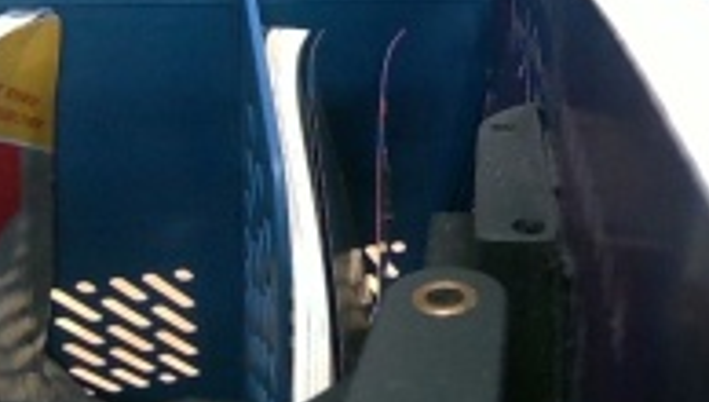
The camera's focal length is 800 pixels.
Depth comparison of the spot at pixel (34, 60) and the spot at pixel (411, 93): the farther is the spot at pixel (411, 93).
The photo places the spot at pixel (133, 104) at a depth of 24.0 centimeters.
Given the spot at pixel (27, 396) and the spot at pixel (52, 104), the farther one from the lens is the spot at pixel (27, 396).
From where the picture was taken, the spot at pixel (9, 202) is about 23.9 centimeters away.
From the lens, the spot at pixel (330, 107) is about 25.4 centimeters away.
Taking depth into account, the spot at pixel (34, 60) and the spot at pixel (27, 396) are 12.9 centimeters apart.
